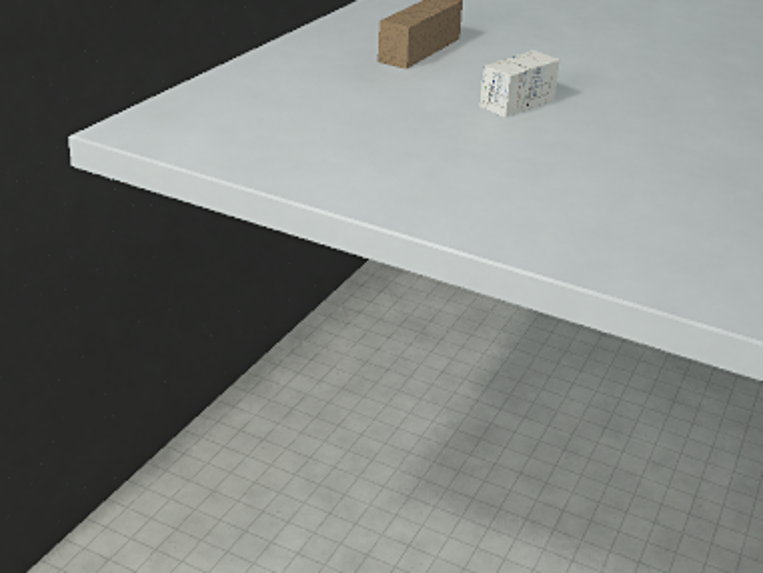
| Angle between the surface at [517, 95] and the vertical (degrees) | 0 degrees |
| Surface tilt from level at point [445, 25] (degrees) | 90 degrees |
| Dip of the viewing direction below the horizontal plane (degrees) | 33 degrees |
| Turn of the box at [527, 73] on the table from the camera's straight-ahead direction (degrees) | 45 degrees |
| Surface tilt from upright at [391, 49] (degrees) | 0 degrees |
